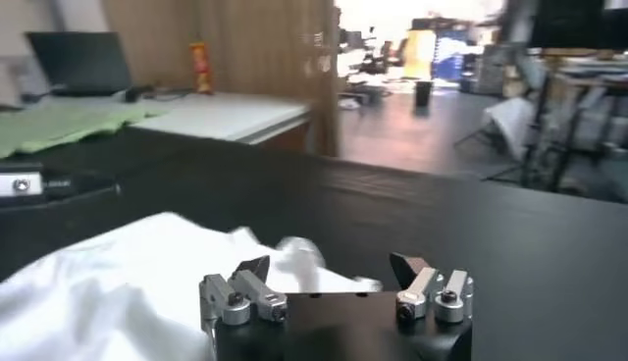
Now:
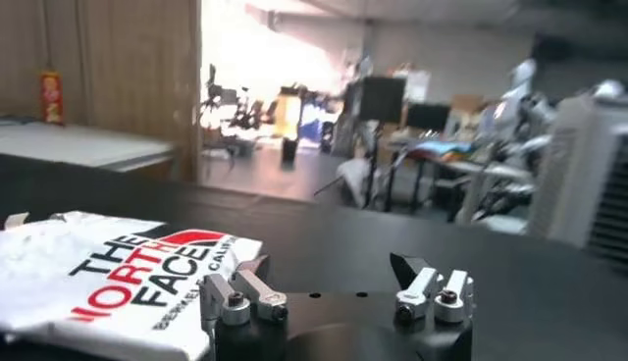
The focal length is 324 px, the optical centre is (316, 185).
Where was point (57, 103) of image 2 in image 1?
[205, 72]
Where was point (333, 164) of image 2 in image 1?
[478, 106]
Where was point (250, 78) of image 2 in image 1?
[378, 15]
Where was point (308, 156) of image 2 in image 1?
[446, 98]
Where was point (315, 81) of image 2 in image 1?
[454, 7]
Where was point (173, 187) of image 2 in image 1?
[318, 166]
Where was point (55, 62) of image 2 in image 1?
[201, 32]
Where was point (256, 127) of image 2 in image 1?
[385, 70]
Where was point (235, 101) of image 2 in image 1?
[361, 44]
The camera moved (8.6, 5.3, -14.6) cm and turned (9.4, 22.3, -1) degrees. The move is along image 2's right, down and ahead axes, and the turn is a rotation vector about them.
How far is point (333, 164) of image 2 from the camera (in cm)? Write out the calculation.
Same point in image 1: (478, 106)
Lens distortion: small
With the camera's turn undone = (478, 106) rotated by (-9.4, -22.3, 1) degrees = (339, 168)
Disparity in x = 339 - 333 = 6 px, too small to triangulate
Depth by eye ≈ 560.8 cm
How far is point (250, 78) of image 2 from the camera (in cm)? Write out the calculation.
Same point in image 1: (378, 15)
Lens distortion: small
With the camera's turn undone = (378, 15) rotated by (-9.4, -22.3, 1) degrees = (252, 78)
Disparity in x = 252 - 250 = 2 px, too small to triangulate
Depth by eye ≈ 601.6 cm
